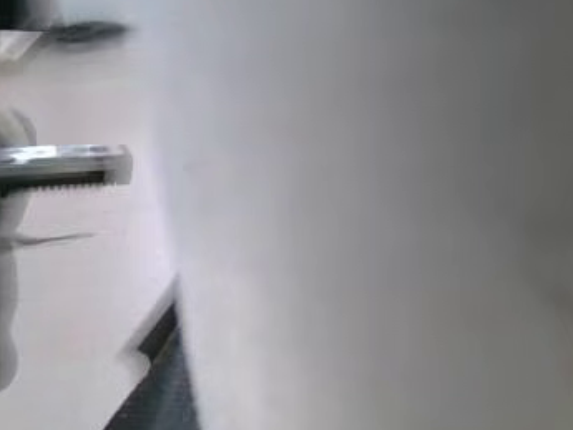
(1) I want to know how far the spot at pixel (233, 229) is from the camera. Give it in centimeters. Round it. Answer in JSON.
Solution: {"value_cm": 5}
(2) Give the depth of the spot at pixel (323, 88) relative to the camera. Give it in centimeters. Round it. Answer in JSON.
Solution: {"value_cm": 4}
(3) How far into the scene is the spot at pixel (432, 73), counting from the camera in centimeters? Round it. Answer in JSON.
Solution: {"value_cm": 4}
(4) What's the z-distance of the spot at pixel (396, 185) from the camera in centimeters? Round it. Answer in JSON.
Solution: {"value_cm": 4}
(5) Distance of the spot at pixel (452, 387) from the lens in centimeters? Round it. Answer in JSON.
Solution: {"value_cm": 5}
